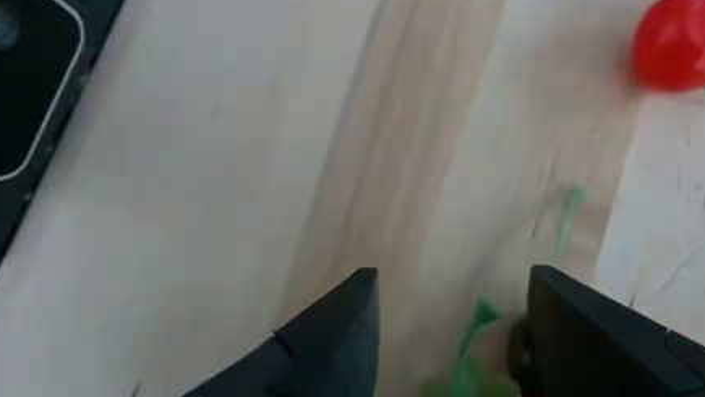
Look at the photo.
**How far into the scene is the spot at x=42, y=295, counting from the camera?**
13.7 cm from the camera.

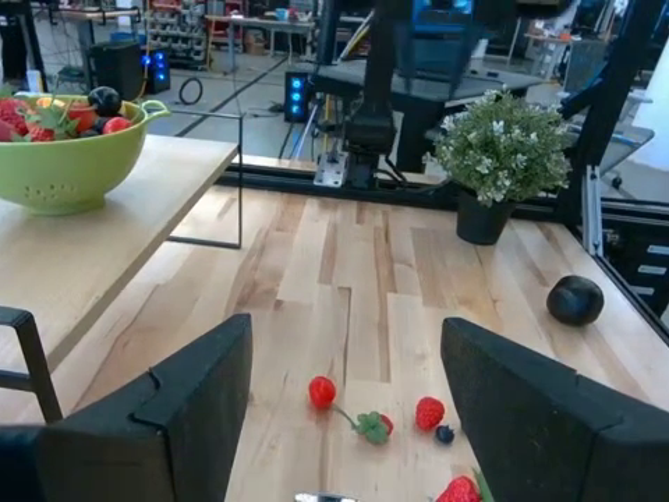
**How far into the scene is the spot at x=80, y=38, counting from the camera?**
348.5 cm from the camera.

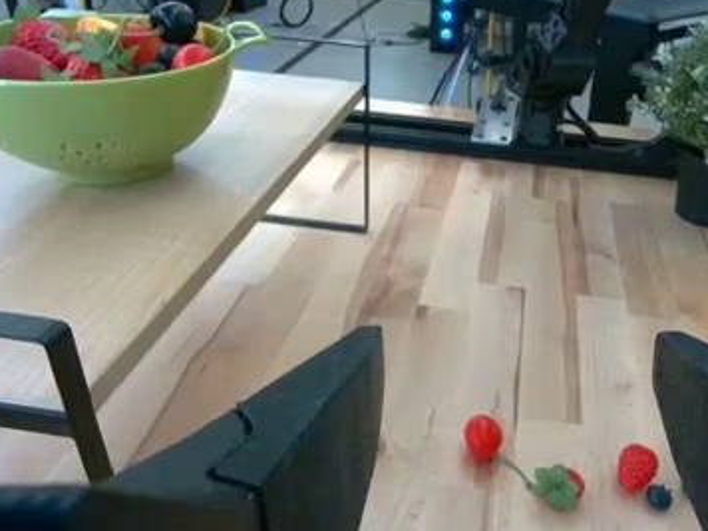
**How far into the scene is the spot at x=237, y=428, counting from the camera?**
7.3 cm from the camera.

